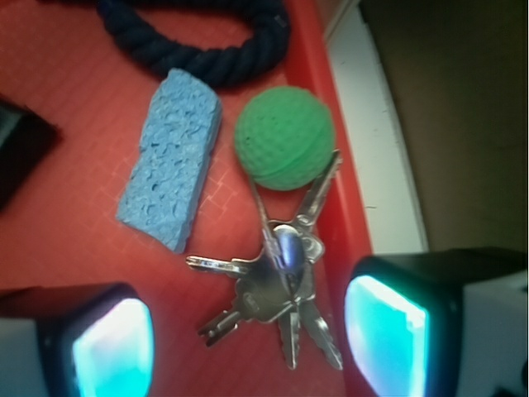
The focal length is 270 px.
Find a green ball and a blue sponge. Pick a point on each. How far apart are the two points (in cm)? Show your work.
Green ball: pixel (286, 138), depth ≈ 9.4 cm
Blue sponge: pixel (169, 161), depth ≈ 10.4 cm
Gap across the image ≈ 4.4 cm
Depth gap = 10.4 − 9.4 = 1.0 cm
Distance = √(gap across the image² + depth gap²) = √(4.4² + 1.0²) = 4.5 cm
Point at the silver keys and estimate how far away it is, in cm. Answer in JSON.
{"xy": [277, 284], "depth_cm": 11.8}
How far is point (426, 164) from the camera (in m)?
0.14
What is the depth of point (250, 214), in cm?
12.7
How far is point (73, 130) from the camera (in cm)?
12.0
